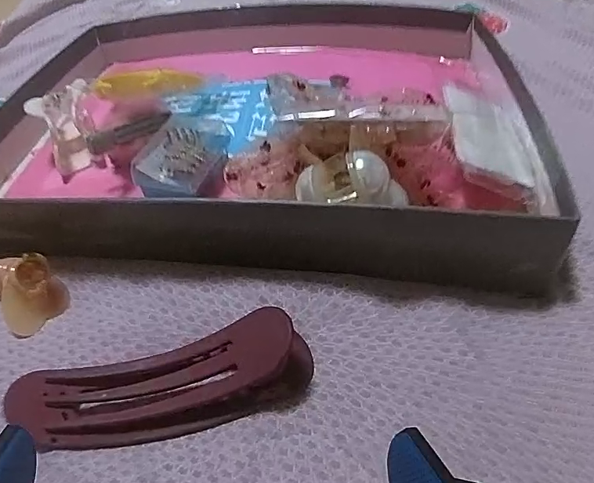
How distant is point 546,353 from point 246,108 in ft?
0.69

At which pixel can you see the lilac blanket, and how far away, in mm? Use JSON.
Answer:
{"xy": [450, 354], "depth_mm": 160}

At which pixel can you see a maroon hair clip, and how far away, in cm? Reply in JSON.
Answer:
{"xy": [160, 389], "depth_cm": 15.5}

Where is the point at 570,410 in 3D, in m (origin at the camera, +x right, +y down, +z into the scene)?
(0.097, 0.053, 0.139)

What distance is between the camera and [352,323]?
0.17m

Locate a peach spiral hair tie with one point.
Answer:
(3, 278)

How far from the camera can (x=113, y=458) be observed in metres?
0.14

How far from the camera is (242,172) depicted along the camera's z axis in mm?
202

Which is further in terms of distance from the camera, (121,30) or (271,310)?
(121,30)

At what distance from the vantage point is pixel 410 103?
207mm

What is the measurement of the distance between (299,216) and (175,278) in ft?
0.20

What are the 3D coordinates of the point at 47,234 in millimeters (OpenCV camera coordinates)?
(-111, -6, 195)

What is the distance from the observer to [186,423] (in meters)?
0.15

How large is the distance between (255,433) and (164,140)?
0.15 metres

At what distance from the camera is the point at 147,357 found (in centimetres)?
16.3

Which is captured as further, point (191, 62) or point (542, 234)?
point (191, 62)

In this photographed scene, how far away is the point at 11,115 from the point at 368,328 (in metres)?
0.26

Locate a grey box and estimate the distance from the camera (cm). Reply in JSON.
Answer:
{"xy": [247, 240], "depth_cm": 18.1}

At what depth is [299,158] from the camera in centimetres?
18.9

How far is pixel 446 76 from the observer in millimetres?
308

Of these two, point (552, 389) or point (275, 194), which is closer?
point (552, 389)
